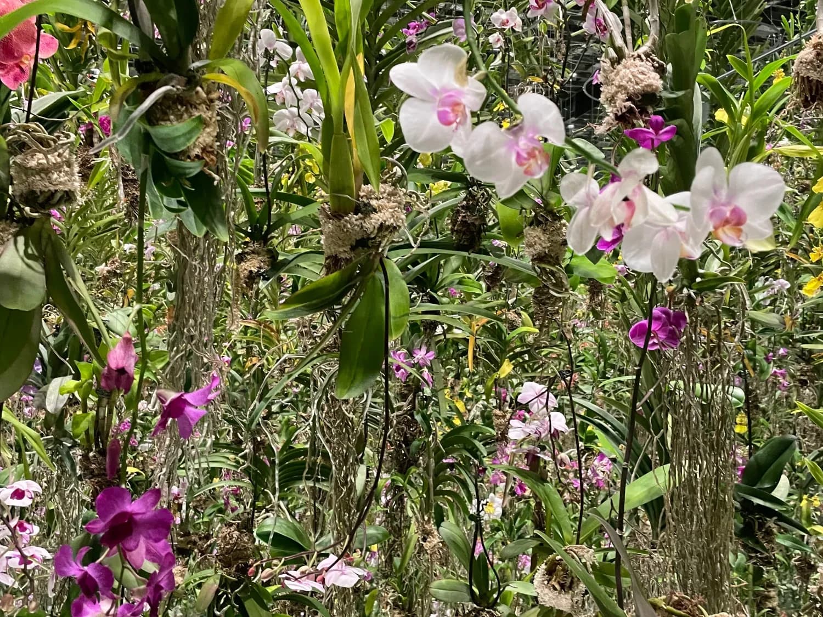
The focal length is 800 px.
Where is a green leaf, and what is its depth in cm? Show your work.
Pixel: (366, 131)
Edge pixels: (355, 62), (375, 187)
Span in the image = √((375 − 355)² + (187 − 62)²) = 127 px
Physical span ≈ 14.6 cm
Distance = focal length × physical span / span in the image = 800 × 14.6 / 127 = 92.0 cm
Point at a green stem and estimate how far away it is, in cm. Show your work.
Pixel: (140, 312)
Edge pixels: (125, 482), (145, 154)
Span in the image = √((145 − 125)² + (482 − 154)²) = 329 px
Physical span ≈ 36.1 cm
Distance = focal length × physical span / span in the image = 800 × 36.1 / 329 = 87.8 cm
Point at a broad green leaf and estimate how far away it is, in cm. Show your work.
Pixel: (363, 341)
Edge pixels: (350, 397), (378, 276)
Span in the image = √((378 − 350)² + (397 − 276)²) = 124 px
Physical span ≈ 14.8 cm
Distance = focal length × physical span / span in the image = 800 × 14.8 / 124 = 95.5 cm
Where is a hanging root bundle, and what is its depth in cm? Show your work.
Pixel: (41, 167)
Edge pixels: (24, 124), (57, 207)
Span in the image = √((57 − 24)² + (207 − 124)²) = 89 px
Physical span ≈ 9.0 cm
Distance = focal length × physical span / span in the image = 800 × 9.0 / 89 = 80.9 cm
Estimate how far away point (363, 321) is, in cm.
94.6
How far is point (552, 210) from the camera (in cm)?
113.7
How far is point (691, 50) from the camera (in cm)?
106.8
